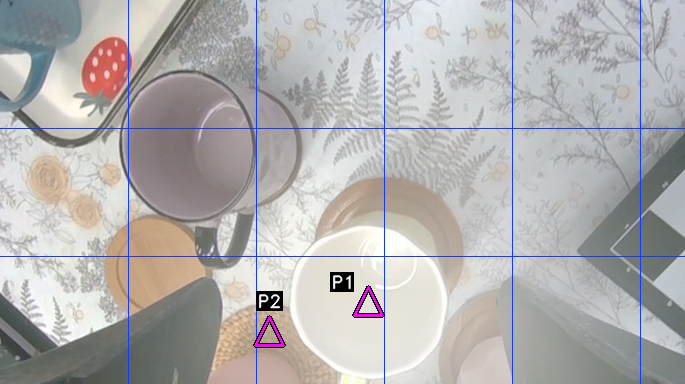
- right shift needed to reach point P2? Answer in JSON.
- {"result": false}
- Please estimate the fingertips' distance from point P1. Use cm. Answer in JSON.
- {"result_cm": 18.7}
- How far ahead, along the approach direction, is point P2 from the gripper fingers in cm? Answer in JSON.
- {"result_cm": 11.4}
